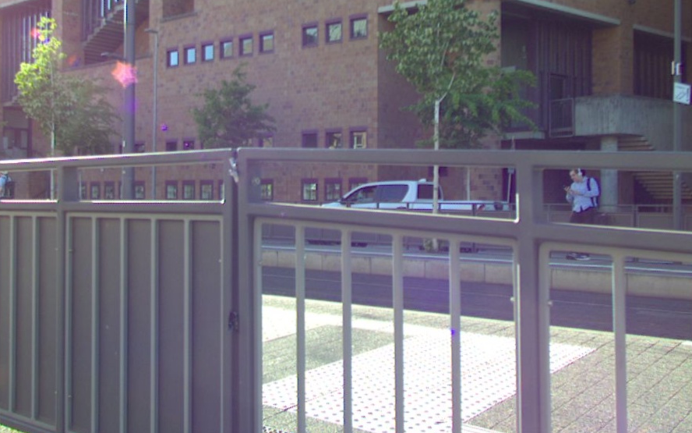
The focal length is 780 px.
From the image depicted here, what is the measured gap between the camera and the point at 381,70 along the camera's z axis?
1217 inches

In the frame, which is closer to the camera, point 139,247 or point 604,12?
point 139,247

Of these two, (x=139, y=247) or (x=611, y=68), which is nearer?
(x=139, y=247)

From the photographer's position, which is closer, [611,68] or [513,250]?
[513,250]

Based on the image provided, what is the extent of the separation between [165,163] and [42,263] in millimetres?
22429

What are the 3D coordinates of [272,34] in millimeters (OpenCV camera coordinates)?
(-3265, -7736, 33594)

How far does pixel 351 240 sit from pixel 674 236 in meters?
6.17

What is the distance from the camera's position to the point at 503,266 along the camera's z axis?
12.0 m

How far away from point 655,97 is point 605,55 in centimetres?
574

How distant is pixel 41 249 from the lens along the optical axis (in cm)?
1841

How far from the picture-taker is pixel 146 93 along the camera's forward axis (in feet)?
125

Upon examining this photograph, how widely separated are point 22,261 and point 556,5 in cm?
2296

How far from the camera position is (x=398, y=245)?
16.3 meters

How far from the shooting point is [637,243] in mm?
13999

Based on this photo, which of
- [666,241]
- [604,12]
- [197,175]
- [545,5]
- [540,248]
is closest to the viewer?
[666,241]

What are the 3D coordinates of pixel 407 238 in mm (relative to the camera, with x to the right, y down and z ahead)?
(1215, 427, 16169)

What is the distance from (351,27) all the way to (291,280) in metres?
20.7

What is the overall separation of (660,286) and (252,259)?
6.96 m

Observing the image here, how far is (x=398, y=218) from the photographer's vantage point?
16.3 meters

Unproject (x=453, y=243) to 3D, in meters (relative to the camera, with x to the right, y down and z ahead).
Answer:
(2.04, 0.51, 15.67)

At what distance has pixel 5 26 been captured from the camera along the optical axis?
4757 cm

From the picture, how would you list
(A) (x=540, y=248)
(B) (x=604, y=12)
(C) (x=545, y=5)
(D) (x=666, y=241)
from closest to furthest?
(D) (x=666, y=241) < (A) (x=540, y=248) < (C) (x=545, y=5) < (B) (x=604, y=12)

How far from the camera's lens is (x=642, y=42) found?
37.6 m
